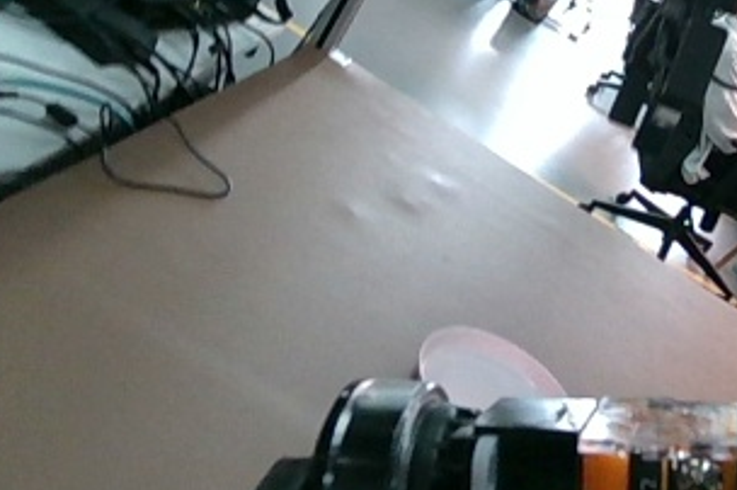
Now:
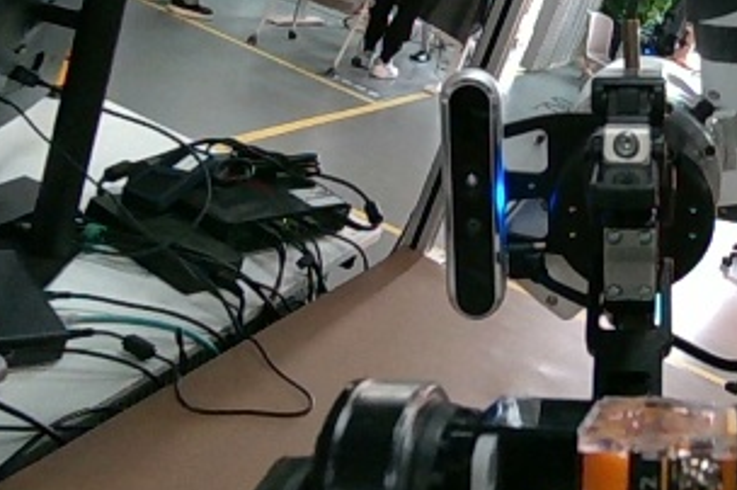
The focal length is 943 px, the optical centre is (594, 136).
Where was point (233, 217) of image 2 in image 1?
out of view
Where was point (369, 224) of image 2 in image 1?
[278, 18]
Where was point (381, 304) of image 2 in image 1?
[289, 100]
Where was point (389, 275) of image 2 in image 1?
[295, 71]
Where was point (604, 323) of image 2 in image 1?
moved
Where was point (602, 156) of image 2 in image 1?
moved
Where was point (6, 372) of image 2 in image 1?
out of view
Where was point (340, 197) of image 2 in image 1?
out of view
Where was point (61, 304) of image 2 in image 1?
out of view
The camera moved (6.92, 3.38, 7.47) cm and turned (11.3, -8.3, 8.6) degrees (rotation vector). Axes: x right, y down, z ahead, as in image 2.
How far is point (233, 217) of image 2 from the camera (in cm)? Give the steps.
Same point in image 1: out of view, so can't triangulate
Depth by eye ≈ 120.9 cm
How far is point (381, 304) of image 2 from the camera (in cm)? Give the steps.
Same point in image 1: (289, 100)
Lens distortion: small
Without the rotation = (289, 100) rotated by (-11.3, 8.3, -8.6) degrees = (442, 320)
Parallax in x = 442 - 381 = 61 px
Pixels from centre = 442 - 594 = -152 px
Depth = (focal length * move right - pixels from centre * move ahead) / parallax = (943 * 6.92 - (-152) * 7.47) / 61 = (6525.56 - (-1135.44)) / 61 = 7661 / 61 = 125.6 cm
